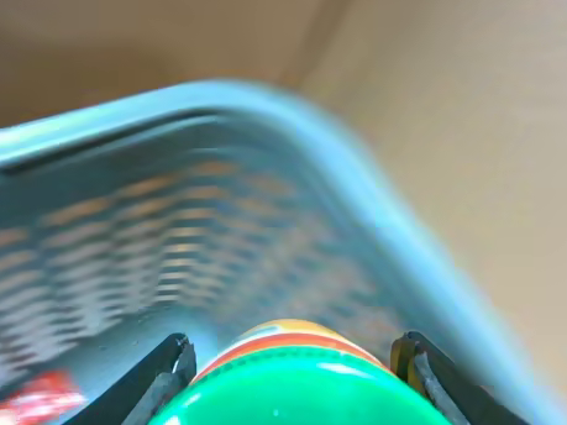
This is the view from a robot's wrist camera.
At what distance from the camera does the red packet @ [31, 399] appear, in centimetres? Somewhere near 30.8 cm.
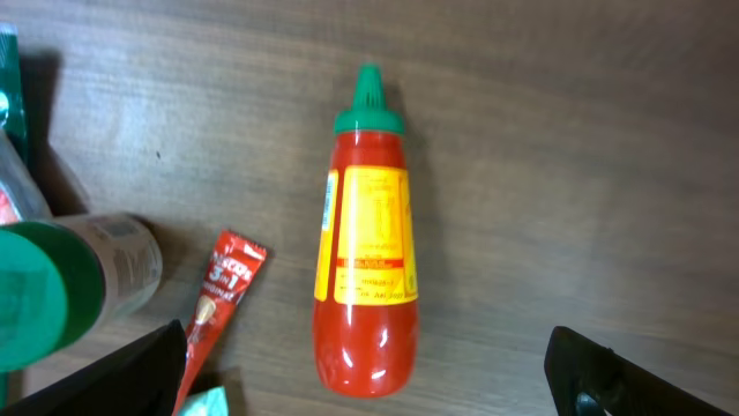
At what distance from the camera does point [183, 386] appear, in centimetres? Somewhere near 23.0 cm.
